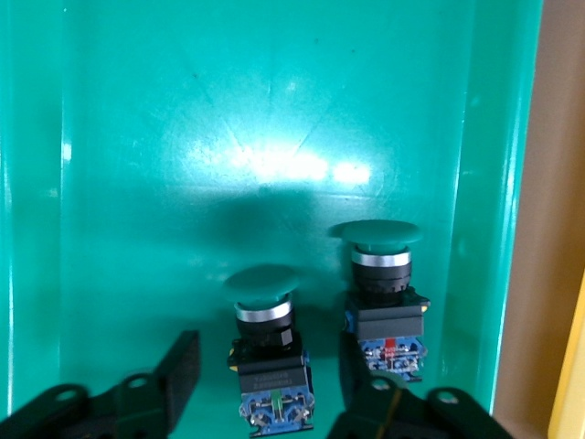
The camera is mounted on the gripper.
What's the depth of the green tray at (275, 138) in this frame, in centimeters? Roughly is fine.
approx. 19 centimeters
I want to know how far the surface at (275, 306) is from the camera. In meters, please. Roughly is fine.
approx. 0.17 meters
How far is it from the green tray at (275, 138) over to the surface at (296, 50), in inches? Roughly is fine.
approx. 2 inches
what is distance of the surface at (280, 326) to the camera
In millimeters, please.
approx. 169 millimeters
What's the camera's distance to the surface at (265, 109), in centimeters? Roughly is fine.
approx. 19 centimeters
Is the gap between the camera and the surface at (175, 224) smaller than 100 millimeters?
no
